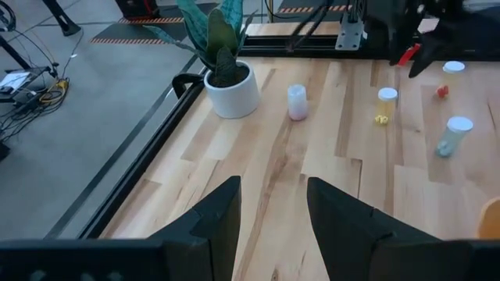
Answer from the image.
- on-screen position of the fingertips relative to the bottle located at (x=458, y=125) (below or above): below
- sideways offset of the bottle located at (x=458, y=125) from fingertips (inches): 10.1 right
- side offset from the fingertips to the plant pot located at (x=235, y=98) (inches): 1.7 left
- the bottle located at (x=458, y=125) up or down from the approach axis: down
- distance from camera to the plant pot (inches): 18.5
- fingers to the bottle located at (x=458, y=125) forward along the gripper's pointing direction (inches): 8.6
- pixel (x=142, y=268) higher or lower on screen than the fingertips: lower
